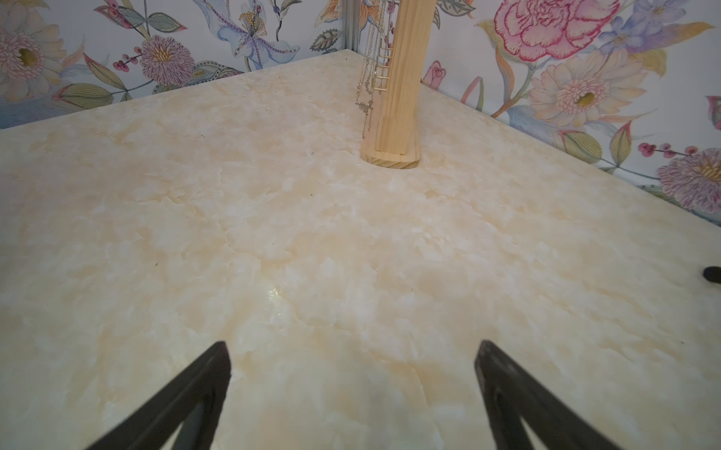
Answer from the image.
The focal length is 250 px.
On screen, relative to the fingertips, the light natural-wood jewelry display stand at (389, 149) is higher.
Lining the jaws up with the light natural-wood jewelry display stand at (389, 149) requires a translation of 5.0 centimetres to the right and 0.6 centimetres up.
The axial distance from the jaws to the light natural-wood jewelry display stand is 30.3 centimetres.
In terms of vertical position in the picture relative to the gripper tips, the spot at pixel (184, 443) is further down.
